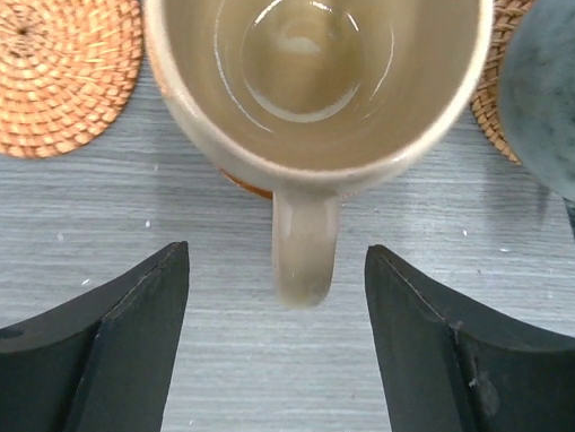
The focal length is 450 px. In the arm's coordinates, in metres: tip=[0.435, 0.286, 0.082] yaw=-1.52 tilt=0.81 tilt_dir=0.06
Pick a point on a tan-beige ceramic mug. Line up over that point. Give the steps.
Tan-beige ceramic mug: at (316, 51)
Spot straight below the gripper: (275, 253)
Offset right in the image: about 0.017 m
Offset up in the image: about 0.079 m
Image right, in the arm's axes = (cos(yaw), sin(yaw)) = (cos(-1.52), sin(-1.52)) = (0.051, -0.999)
Image up, in the arm's axes = (-sin(yaw), cos(yaw)) = (0.999, 0.051)
Move = offset right * image right + offset up * image up = 0.017 * (0.051, -0.999) + 0.079 * (0.999, 0.051) = (0.080, -0.013) m
New position = tip + move = (0.435, 0.286) + (0.080, -0.013) = (0.515, 0.273) m
Distance to move = sqrt(0.080^2 + (-0.013)^2) = 0.081 m
Lined up already (within 0.02 m)? 0.081 >= 0.02, so no
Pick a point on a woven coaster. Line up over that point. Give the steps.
Woven coaster: at (35, 23)
Spot straight below the gripper: (275, 253)
Offset right in the image: about -0.107 m
Offset up in the image: about 0.093 m
Image right, in the arm's axes = (cos(yaw), sin(yaw)) = (cos(-1.52), sin(-1.52)) = (0.051, -0.999)
Image up, in the arm's axes = (-sin(yaw), cos(yaw)) = (0.999, 0.051)
Move = offset right * image right + offset up * image up = -0.107 * (0.051, -0.999) + 0.093 * (0.999, 0.051) = (0.087, 0.112) m
New position = tip + move = (0.435, 0.286) + (0.087, 0.112) = (0.522, 0.398) m
Distance to move = sqrt(0.087^2 + 0.112^2) = 0.142 m
Lined up already (within 0.02 m)? 0.142 >= 0.02, so no
